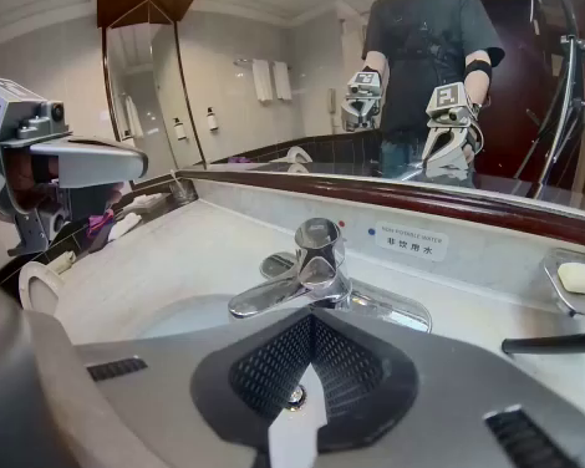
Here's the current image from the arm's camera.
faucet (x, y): [306, 269]
